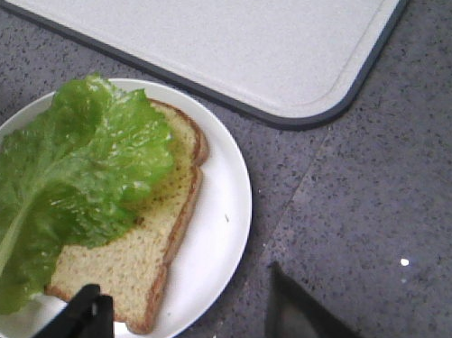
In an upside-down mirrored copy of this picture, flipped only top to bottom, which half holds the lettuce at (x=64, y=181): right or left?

left

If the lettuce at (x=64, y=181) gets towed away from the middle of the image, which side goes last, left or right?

right

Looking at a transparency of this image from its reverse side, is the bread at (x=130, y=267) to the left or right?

right

